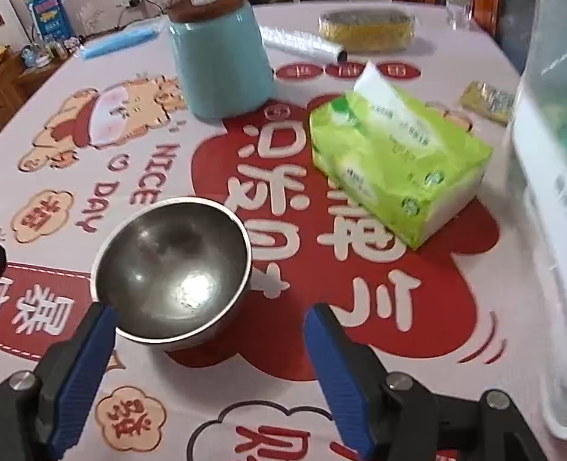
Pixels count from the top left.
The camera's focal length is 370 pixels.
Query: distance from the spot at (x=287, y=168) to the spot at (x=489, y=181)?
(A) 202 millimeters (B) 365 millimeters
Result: A
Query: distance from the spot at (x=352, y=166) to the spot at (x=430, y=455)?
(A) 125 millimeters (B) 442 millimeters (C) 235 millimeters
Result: C
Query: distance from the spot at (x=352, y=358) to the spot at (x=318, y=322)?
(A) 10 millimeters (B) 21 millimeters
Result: B
